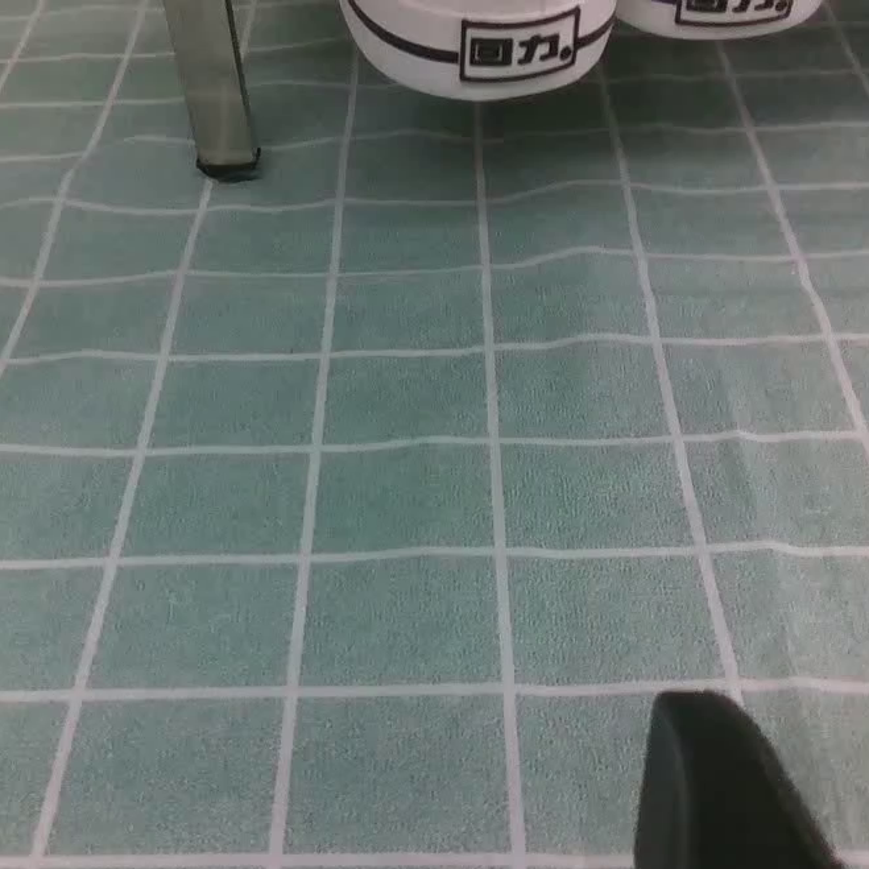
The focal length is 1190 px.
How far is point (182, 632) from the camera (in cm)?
27.5
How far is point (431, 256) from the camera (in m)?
0.374
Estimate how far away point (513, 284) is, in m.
0.361
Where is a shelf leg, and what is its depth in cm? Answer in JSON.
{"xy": [210, 91], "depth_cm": 39.6}
